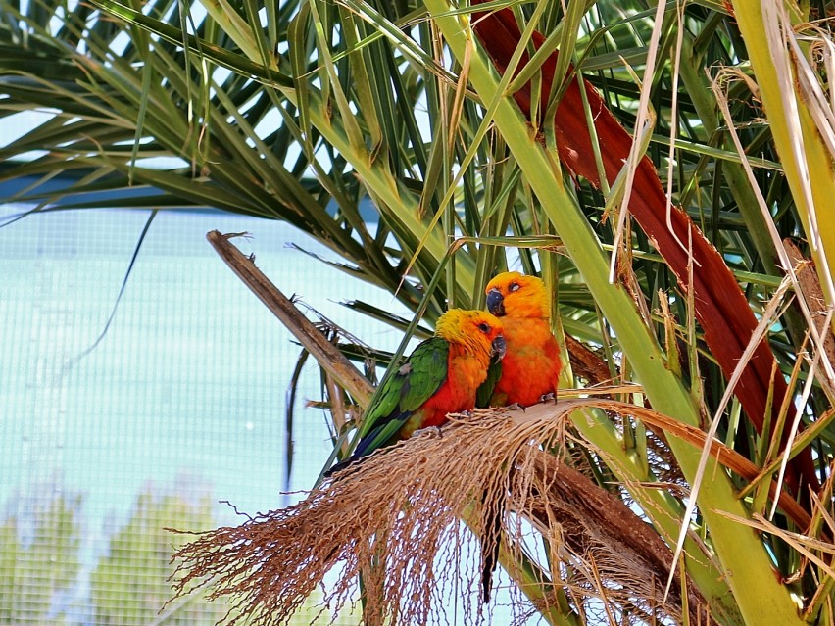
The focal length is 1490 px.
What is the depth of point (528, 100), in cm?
110.6
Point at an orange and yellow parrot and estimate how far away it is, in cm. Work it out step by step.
Position in the image: (516, 374)
Opposite edges: (487, 600), (529, 278)
Apparent size = sqrt((529 - 487)^2 + (600 - 278)^2) = 325 px
Real size ≈ 30.8 cm
Distance from the camera = focal length * real size / apparent size = 1490 * 30.8 / 325 = 141.2 cm
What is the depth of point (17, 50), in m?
1.539
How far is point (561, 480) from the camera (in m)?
1.206
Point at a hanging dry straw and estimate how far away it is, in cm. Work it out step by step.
Position in the image: (430, 532)
Opposite edges: (177, 563), (700, 440)
Apparent size = sqrt((700 - 177)^2 + (563 - 440)^2) = 537 px
Real size ≈ 39.3 cm
Distance from the camera = focal length * real size / apparent size = 1490 * 39.3 / 537 = 109.0 cm
